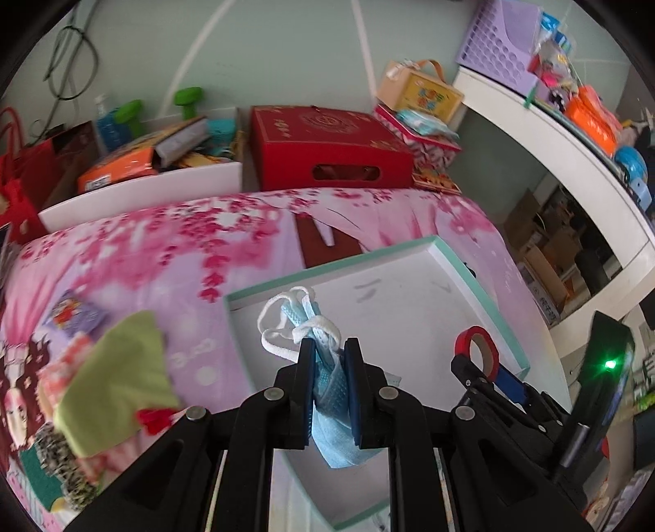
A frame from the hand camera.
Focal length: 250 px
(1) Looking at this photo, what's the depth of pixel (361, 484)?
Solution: Pixel (361, 484) sits about 0.167 m away.
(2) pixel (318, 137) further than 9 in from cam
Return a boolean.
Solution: true
